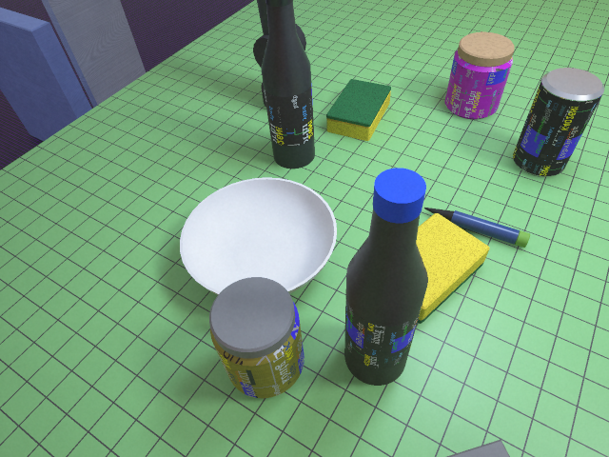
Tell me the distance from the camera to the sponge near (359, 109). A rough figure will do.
~65 cm.
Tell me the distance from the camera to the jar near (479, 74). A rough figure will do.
~61 cm.
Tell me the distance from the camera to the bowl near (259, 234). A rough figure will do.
~54 cm.
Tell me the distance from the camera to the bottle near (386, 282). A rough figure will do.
~30 cm.
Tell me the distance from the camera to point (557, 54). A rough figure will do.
~77 cm.
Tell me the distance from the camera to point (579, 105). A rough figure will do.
~49 cm.
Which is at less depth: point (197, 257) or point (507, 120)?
Point (197, 257).
